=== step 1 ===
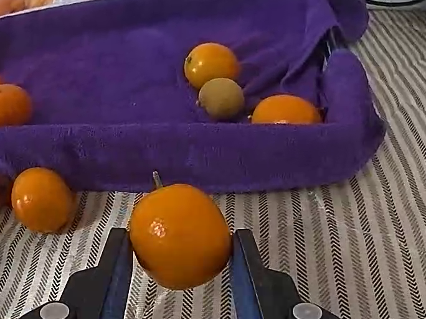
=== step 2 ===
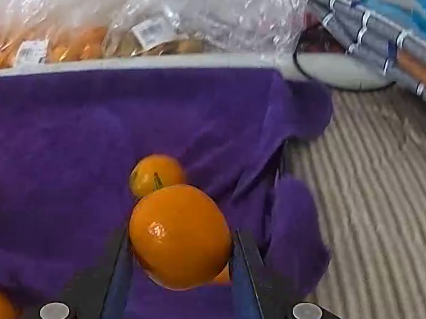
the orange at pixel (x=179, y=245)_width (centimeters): 3.0
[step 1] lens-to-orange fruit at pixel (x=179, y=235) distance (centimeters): 10.6
